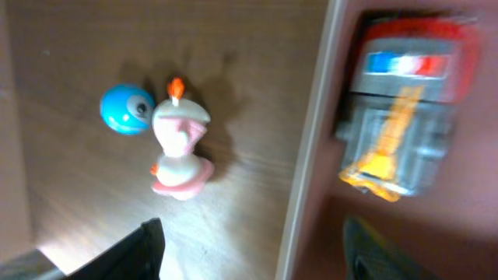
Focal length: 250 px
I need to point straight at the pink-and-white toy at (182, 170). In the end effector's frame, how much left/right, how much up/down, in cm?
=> left 6.8 and down 6.8
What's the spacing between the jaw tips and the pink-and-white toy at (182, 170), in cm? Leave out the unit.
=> 18.2
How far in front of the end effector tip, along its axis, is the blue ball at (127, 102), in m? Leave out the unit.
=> 0.203
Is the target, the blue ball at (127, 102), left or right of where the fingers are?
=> left
